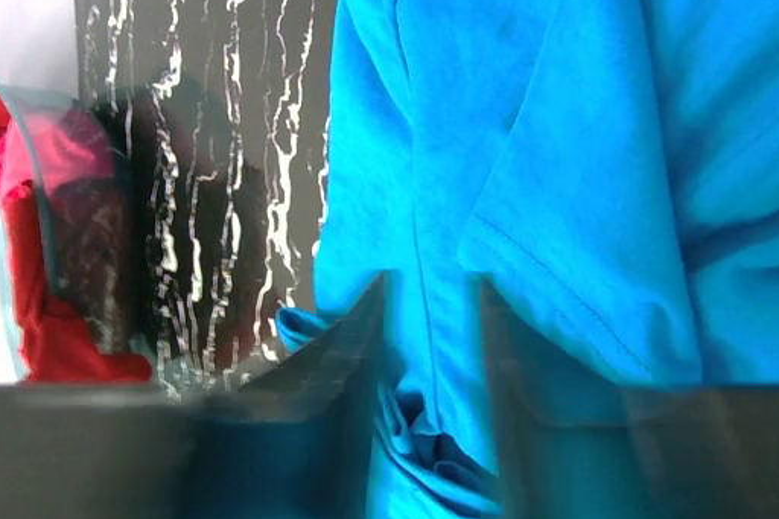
When laying out callouts, which side of the blue material at x=626, y=69, right or left, is nearer the gripper?
Left.
If the frame stays fixed, which way must the picture move to put the cloth at x=58, y=350 in the centre, left or right?
Right.
Swiping the blue material at x=626, y=69 away from the gripper: left or right, from the camera's view?
Right.
